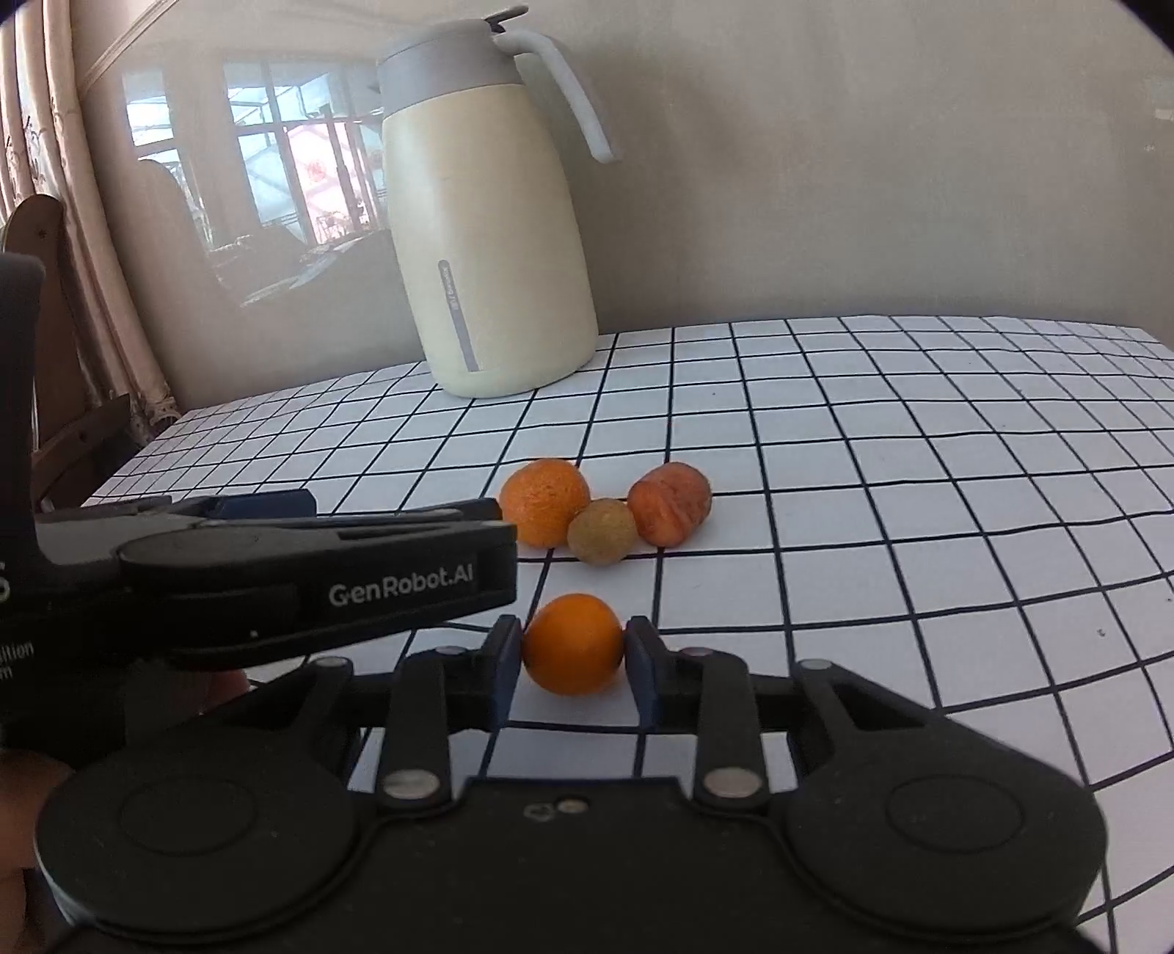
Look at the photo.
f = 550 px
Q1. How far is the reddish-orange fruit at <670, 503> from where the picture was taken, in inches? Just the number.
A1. 8.1

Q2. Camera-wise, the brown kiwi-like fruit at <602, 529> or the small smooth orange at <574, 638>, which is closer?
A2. small smooth orange

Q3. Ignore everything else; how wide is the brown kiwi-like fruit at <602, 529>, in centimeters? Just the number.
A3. 2.7

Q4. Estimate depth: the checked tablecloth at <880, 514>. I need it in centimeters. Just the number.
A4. 20.6

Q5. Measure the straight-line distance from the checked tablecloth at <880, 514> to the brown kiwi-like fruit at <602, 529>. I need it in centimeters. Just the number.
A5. 11.8

